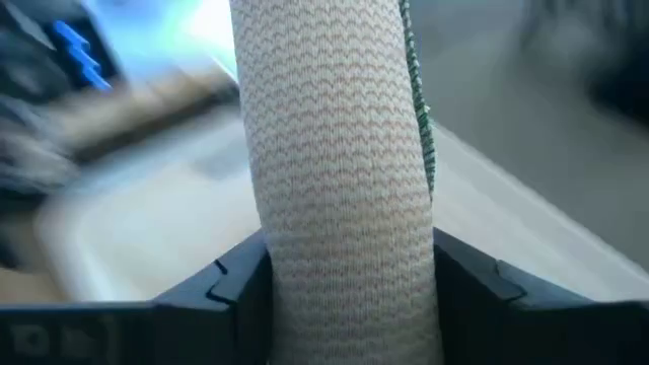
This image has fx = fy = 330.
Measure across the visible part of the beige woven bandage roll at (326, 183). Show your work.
True size ≈ 4.2 cm
Edge pixels: (255, 192), (426, 171)
Size in pixels = √((426 − 255)² + (192 − 171)²) = 172 px
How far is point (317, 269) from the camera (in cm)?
7.3
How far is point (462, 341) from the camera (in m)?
0.075
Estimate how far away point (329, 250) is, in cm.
7.3
